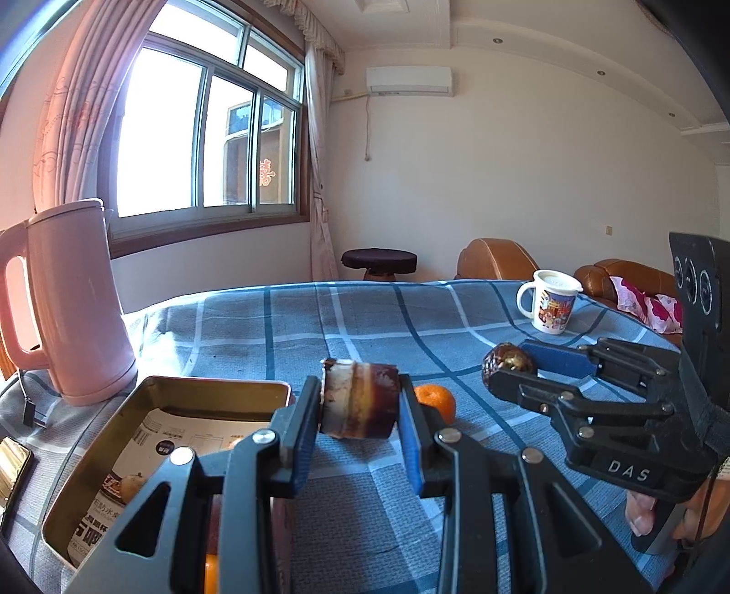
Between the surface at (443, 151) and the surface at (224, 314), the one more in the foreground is the surface at (224, 314).
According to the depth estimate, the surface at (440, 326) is 43.1 centimetres from the camera.
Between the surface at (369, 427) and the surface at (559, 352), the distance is 13.3 centimetres.
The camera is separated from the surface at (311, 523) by 14.3 centimetres.
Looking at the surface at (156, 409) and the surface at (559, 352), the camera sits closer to the surface at (559, 352).
